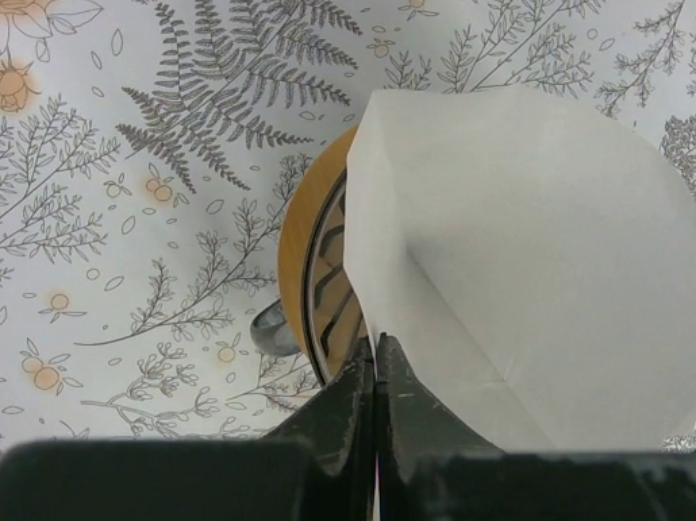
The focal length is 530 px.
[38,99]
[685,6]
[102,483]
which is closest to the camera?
[102,483]

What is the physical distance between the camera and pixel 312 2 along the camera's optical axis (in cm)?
28.4

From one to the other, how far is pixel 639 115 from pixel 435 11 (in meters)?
0.14

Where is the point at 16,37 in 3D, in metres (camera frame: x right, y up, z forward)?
(-0.159, 0.107, 0.268)

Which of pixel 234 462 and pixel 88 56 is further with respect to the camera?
pixel 88 56

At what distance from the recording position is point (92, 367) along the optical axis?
0.952 ft

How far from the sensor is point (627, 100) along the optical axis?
31.4 centimetres

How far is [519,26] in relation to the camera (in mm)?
300

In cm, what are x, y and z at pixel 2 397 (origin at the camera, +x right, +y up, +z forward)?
(-18.2, -7.2, 28.6)

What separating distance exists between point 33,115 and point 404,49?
0.631 ft

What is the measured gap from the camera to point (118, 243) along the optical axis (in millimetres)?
285

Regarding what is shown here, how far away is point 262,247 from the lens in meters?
0.29

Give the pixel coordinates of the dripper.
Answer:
(330,281)

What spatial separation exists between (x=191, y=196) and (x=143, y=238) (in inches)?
1.31

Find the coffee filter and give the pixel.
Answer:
[523,254]

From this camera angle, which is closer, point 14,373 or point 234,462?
point 234,462

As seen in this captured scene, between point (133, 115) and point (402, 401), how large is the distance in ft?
0.79

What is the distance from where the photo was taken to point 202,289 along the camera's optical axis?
0.962ft

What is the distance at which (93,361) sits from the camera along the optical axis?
290 millimetres
